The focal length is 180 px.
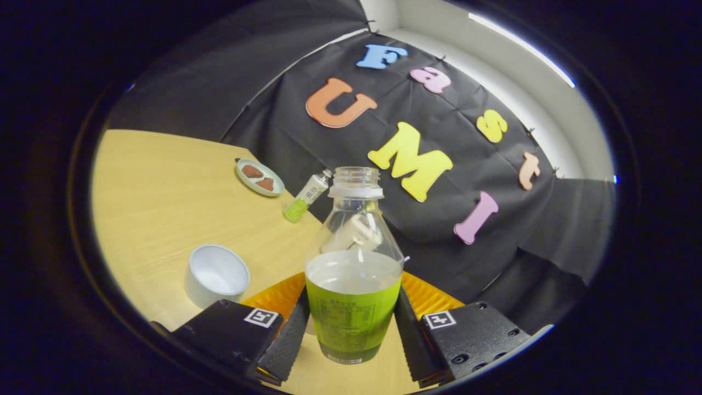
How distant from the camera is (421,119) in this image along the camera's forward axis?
0.73m

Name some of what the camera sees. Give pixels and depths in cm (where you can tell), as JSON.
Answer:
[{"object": "wooden table", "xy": [164, 180]}, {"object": "white cup", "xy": [216, 274]}, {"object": "small bottle", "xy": [307, 196], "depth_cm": 50.5}, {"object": "small plate", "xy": [259, 177], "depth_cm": 58.9}, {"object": "clear bottle", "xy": [354, 264]}, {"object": "orange ribbed coaster", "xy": [434, 299], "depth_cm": 8.4}]

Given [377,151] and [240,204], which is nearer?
[240,204]

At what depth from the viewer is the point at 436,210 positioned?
752mm

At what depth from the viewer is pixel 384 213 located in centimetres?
77.3

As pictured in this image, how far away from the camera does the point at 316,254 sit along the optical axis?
9.9 centimetres

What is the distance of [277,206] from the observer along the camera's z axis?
57.0 cm

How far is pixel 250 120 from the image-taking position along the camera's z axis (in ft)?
2.37

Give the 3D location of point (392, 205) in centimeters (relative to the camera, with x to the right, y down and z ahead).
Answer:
(16.1, 2.2, 76.8)

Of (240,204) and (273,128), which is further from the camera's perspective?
(273,128)

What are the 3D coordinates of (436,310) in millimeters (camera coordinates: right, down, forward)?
(45, 70, 71)

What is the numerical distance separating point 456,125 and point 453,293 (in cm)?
104.7

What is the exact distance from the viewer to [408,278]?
11.8 centimetres

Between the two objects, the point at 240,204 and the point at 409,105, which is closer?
the point at 240,204

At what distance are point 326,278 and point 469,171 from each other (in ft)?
2.97

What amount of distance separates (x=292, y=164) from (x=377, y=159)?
38.2 centimetres

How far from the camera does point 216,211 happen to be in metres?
0.32

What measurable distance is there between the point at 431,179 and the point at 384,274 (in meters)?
0.76
